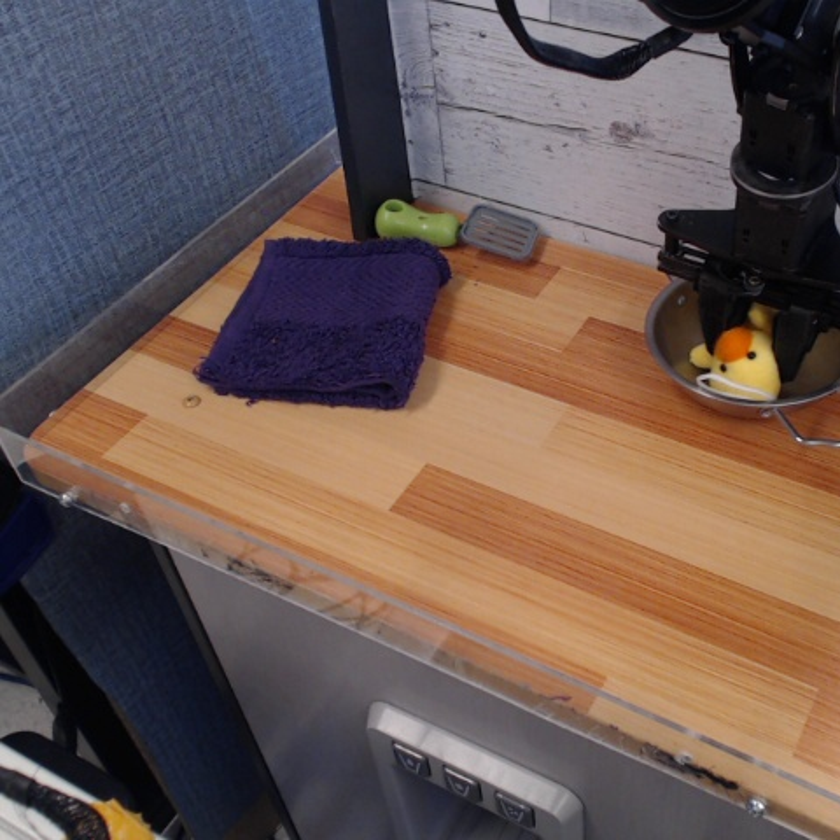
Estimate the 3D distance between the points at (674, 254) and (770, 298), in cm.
4.7
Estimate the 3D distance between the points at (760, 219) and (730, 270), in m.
0.045
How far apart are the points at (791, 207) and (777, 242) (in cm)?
2.0
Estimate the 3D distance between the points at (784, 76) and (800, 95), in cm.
1.3
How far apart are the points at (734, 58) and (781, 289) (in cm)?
11.0
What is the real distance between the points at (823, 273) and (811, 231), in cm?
1.8
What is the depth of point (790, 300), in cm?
45.2
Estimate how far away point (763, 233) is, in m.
0.424
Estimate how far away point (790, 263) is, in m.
0.428
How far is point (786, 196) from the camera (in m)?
0.395
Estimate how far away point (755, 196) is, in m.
0.401
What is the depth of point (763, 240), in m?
0.426
